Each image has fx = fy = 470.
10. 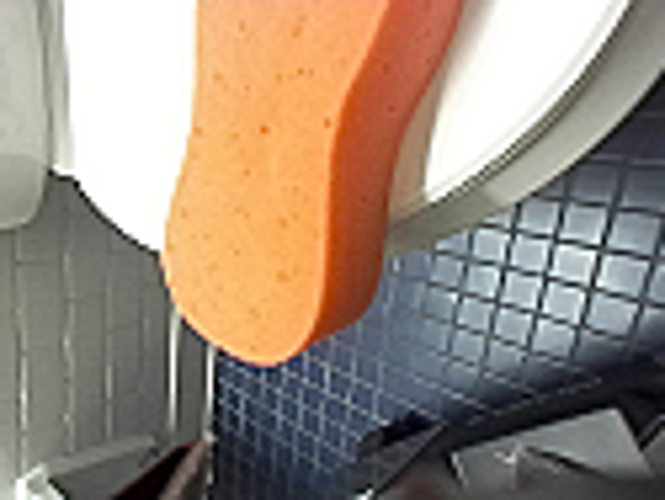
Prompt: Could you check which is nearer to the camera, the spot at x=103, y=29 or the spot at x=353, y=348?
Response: spot at x=103, y=29

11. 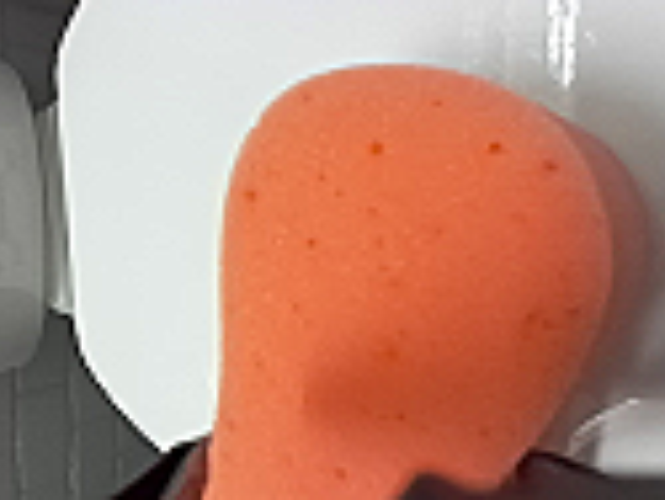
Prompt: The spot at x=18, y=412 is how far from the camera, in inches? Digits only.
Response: 24.5

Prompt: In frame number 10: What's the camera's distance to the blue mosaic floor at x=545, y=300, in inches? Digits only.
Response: 25.4

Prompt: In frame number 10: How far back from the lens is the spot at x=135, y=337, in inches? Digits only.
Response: 36.3

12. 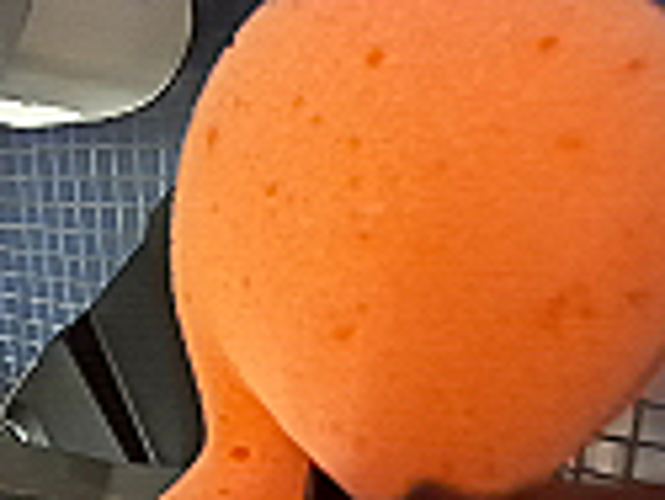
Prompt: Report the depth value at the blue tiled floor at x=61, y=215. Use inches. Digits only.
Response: 34.0

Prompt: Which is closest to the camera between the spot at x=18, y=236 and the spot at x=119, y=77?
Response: spot at x=119, y=77

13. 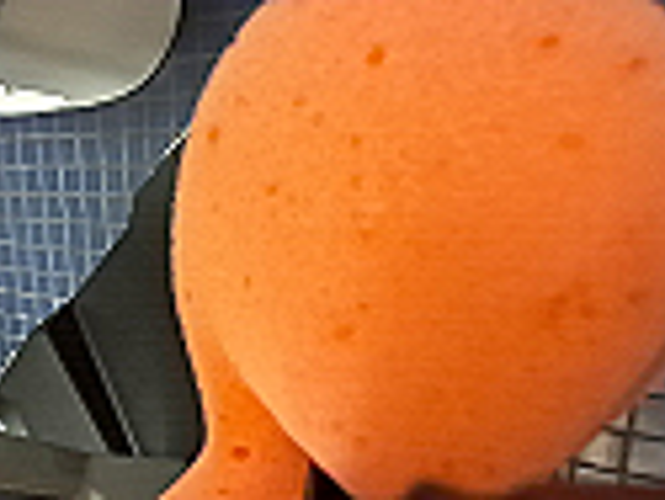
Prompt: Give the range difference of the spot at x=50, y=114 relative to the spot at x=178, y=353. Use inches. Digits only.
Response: 12.7

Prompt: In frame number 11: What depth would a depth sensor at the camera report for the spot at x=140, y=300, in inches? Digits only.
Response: 14.0

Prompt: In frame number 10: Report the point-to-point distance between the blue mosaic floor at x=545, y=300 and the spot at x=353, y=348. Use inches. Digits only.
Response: 13.0

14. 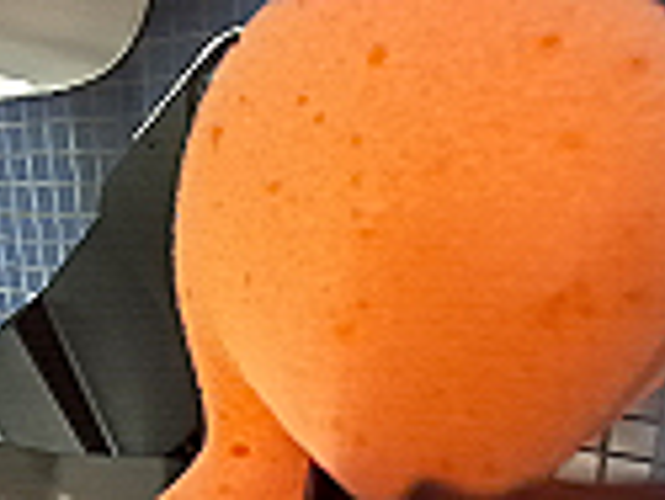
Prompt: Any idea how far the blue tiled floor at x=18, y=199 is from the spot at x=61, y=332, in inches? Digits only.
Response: 18.0

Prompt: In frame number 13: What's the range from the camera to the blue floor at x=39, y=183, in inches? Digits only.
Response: 32.8

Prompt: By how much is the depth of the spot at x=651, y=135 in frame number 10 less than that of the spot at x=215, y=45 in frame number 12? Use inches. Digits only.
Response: 4.2

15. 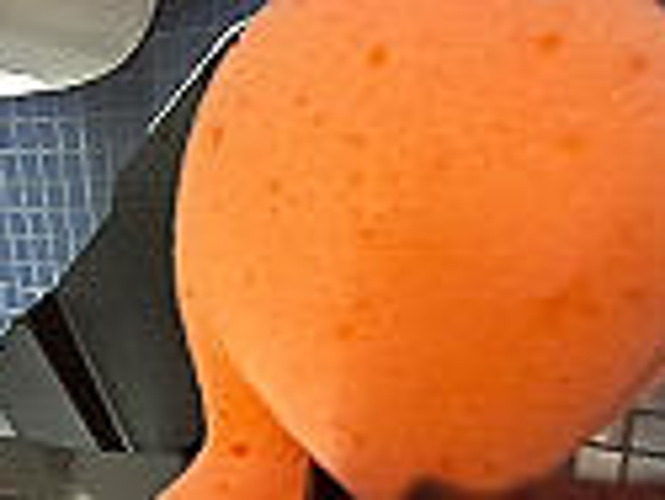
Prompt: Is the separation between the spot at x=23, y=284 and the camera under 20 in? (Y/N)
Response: N

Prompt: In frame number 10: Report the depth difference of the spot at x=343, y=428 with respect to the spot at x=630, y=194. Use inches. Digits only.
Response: 11.7

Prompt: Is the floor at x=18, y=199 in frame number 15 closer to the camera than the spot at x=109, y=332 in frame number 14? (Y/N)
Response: N

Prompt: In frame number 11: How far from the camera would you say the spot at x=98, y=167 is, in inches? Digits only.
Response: 14.6

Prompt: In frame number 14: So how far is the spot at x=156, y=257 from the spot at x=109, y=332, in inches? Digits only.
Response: 4.8

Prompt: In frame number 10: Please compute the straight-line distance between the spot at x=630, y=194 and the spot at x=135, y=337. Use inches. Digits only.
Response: 33.9

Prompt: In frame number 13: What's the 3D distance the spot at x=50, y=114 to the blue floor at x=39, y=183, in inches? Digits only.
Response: 5.3

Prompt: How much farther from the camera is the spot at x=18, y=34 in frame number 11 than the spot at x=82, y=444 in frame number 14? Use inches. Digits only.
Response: 4.1

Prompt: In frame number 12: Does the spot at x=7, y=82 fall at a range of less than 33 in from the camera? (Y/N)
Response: Y

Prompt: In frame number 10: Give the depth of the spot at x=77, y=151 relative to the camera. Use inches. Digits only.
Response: 18.1

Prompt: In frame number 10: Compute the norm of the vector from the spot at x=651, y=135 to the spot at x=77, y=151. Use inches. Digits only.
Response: 24.8

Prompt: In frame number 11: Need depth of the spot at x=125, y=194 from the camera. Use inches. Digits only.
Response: 14.2

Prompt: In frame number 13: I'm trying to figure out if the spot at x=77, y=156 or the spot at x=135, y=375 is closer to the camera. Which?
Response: spot at x=135, y=375

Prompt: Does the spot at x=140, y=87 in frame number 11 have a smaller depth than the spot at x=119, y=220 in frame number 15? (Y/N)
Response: Y

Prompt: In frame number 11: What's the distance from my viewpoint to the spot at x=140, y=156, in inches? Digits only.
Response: 13.6

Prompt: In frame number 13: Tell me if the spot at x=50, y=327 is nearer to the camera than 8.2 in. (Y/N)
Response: N

